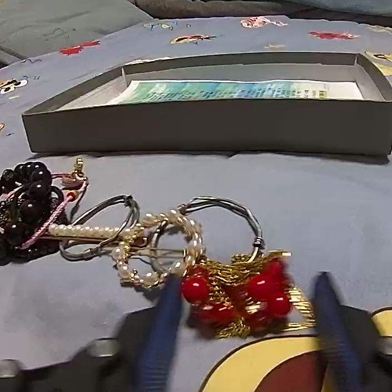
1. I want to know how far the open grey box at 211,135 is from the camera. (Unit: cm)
Roughly 21.8 cm from the viewpoint.
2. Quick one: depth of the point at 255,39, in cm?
Estimated at 69.0 cm.
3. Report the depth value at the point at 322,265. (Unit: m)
Around 0.126 m.
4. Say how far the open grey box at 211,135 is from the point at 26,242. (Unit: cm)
About 12.9 cm, straight-line.
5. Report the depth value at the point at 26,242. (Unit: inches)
It's roughly 6.6 in from the lens.
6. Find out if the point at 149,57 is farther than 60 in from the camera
No
